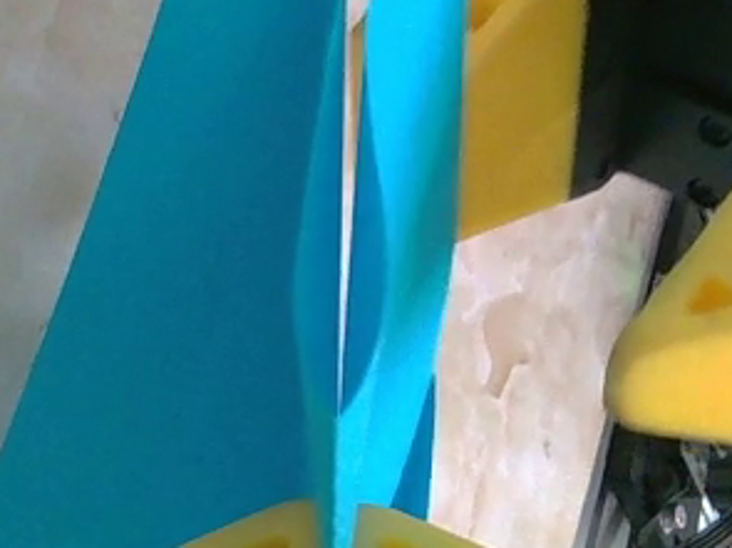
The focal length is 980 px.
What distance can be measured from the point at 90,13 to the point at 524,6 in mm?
97

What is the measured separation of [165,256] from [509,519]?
0.22 meters

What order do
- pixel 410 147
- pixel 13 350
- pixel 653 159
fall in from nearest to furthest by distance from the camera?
pixel 410 147 → pixel 13 350 → pixel 653 159

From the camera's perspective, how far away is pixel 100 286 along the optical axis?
0.394ft

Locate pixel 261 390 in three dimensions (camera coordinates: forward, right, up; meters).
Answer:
(0.113, -0.012, -0.013)

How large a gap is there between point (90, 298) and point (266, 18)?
0.134 feet

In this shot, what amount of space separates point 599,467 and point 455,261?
118 millimetres

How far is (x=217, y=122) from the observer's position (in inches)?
4.55

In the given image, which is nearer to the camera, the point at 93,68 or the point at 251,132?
the point at 251,132

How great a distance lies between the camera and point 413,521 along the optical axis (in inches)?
3.46

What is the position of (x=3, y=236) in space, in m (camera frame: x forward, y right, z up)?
(0.175, -0.066, 0.007)

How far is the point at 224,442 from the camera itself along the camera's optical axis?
0.11 meters

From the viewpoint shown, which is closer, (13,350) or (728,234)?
(728,234)

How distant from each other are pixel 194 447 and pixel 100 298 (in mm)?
22

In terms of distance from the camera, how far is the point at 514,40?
5.98 inches

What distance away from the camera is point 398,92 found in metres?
0.11

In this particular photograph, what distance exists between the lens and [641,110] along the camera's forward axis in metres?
0.19

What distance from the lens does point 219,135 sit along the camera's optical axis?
11.6cm

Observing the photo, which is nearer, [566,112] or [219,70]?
[219,70]

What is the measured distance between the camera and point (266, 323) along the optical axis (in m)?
0.11

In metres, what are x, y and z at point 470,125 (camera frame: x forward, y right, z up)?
(0.153, 0.016, 0.023)

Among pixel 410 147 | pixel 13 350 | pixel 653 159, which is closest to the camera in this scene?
pixel 410 147

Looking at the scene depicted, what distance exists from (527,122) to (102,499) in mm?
93
